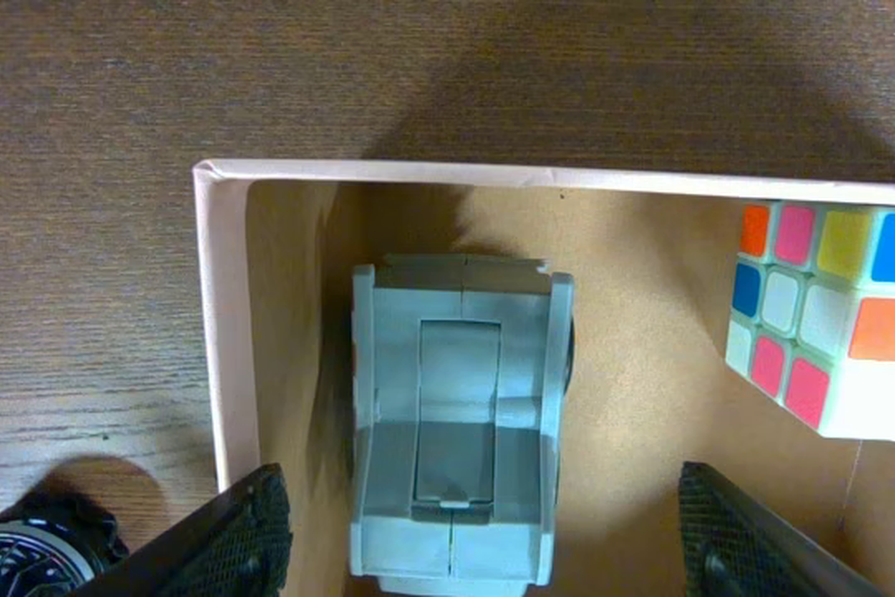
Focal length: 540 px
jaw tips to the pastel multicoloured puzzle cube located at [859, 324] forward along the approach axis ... 0.042 m
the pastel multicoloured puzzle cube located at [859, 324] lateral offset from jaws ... right 0.093 m
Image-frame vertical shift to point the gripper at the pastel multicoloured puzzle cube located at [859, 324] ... up
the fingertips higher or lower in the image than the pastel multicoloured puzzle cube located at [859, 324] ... lower
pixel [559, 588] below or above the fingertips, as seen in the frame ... below
